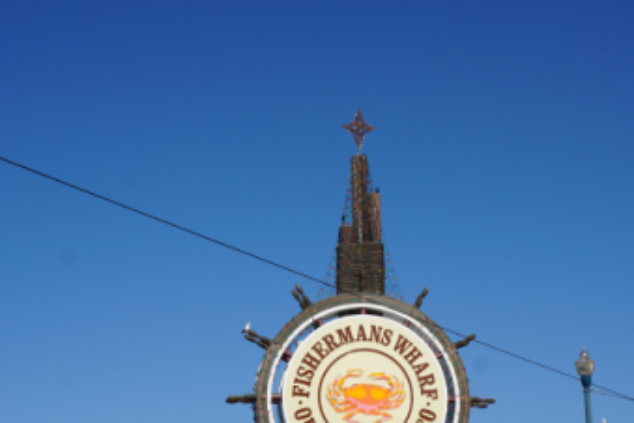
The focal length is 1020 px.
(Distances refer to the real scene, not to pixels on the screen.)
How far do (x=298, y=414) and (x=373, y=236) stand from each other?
6237mm

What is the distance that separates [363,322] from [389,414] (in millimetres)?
2891

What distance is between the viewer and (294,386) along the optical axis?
30.4 metres

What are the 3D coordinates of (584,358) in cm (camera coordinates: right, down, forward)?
(758, 418, 2833)

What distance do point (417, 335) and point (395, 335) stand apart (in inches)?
29.1

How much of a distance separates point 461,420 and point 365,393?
10.1 ft

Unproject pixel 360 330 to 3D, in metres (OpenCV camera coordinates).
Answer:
(1.33, 3.67, 31.16)

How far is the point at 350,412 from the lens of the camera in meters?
30.4

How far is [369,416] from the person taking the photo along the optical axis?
30.5 meters

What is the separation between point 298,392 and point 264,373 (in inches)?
45.3

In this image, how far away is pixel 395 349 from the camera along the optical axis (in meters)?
31.2

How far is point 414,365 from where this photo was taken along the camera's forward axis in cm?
3104

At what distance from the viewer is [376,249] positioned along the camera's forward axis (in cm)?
3230

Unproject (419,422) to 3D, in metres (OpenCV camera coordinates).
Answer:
(3.13, 6.42, 30.67)

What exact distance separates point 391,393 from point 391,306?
272 cm

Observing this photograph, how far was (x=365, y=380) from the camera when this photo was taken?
30.8 metres

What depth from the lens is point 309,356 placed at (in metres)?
30.8

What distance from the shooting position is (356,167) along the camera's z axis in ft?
111
